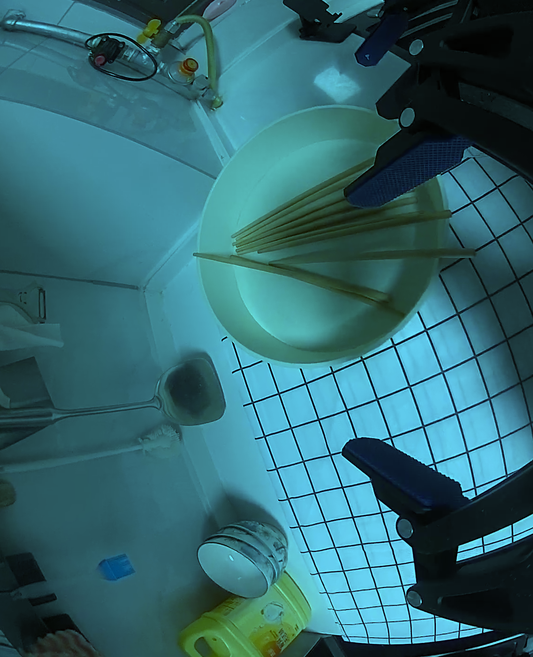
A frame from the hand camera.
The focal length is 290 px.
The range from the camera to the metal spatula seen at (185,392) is 0.38 metres.
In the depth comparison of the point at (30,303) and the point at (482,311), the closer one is the point at (482,311).
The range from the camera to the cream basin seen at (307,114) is 0.27 metres.
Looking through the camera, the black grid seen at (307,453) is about 0.34 metres away.
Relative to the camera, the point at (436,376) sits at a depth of 0.26 metres.
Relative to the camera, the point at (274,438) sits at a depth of 0.36 metres.
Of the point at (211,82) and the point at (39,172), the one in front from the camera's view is the point at (39,172).
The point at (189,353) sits 0.48 metres from the camera.
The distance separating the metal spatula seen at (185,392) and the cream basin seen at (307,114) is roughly 0.39 metres.
